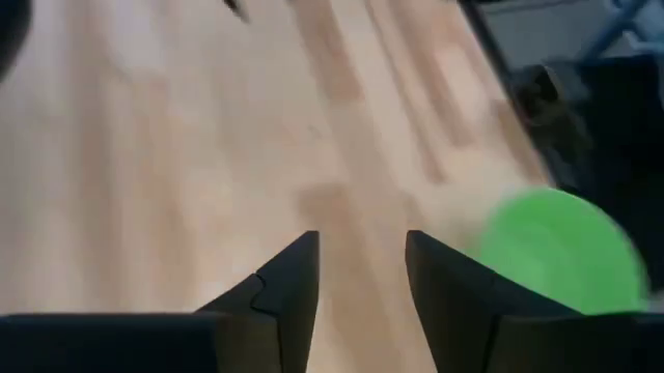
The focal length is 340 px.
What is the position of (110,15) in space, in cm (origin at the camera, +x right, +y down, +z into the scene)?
(-21.9, -17.1, 32.4)

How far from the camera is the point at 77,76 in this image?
30.2 cm

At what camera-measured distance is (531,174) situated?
306mm

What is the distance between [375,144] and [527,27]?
0.227 meters

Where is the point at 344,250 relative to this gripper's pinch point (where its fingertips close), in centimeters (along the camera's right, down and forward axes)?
(-0.2, 3.0, 16.3)

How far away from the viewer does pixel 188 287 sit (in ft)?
0.838

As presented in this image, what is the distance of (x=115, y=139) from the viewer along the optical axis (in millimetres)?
287

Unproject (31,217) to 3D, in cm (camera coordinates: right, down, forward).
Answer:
(-23.9, 2.2, 26.2)

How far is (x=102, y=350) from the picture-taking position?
0.036m

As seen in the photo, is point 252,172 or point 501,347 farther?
point 252,172

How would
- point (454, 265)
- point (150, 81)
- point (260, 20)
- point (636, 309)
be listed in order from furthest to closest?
1. point (260, 20)
2. point (150, 81)
3. point (636, 309)
4. point (454, 265)

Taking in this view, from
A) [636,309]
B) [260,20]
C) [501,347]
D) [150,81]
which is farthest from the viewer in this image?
[260,20]

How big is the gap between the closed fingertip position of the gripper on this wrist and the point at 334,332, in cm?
16.9

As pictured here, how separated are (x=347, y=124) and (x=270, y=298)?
25.8 centimetres

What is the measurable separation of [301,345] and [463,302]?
0.038 metres

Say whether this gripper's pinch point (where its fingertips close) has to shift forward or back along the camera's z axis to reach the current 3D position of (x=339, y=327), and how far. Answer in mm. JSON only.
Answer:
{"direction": "forward", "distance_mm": 145}

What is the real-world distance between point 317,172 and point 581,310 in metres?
0.233

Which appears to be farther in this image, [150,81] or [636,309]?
[150,81]

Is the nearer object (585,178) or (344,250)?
(344,250)

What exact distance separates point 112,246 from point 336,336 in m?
0.187

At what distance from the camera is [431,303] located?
0.281ft

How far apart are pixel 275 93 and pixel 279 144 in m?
0.052

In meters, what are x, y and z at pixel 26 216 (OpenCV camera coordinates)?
(-0.243, 0.021, 0.262)

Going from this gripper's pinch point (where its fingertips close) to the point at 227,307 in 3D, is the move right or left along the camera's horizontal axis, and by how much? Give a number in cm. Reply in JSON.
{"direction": "left", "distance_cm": 2.9}

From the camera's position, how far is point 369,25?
345 millimetres

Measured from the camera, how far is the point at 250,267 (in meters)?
0.263

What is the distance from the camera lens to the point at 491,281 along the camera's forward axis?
71 millimetres
